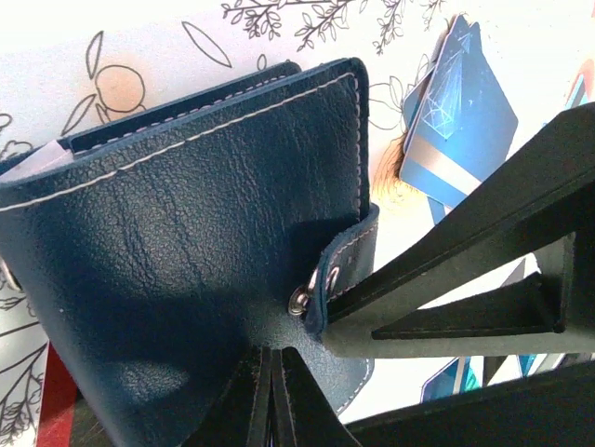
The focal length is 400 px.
Operator: which is deeper the spot at <448, 183> or the card holder near <177, 234>
(1) the spot at <448, 183>
(2) the card holder near <177, 234>
Robot: 1
Operator: How far into the scene is the red card near <55, 392>, counting from the camera?
(1) 0.21 m
(2) 0.08 m
(3) 0.13 m
Robot: 2
Operator: The spot at <16, 25> to the red card near <55, 392>, how far?
(1) 0.07 m
(2) 0.14 m
Robot: 1
Operator: Depth reading at the spot at <118, 52>?
(1) 0.07 m
(2) 0.03 m
Robot: 1
Operator: I need the actual distance from the spot at <162, 139> to the spot at <559, 384>, not the on-screen one.
(1) 0.07 m
(2) 0.12 m
Robot: 1
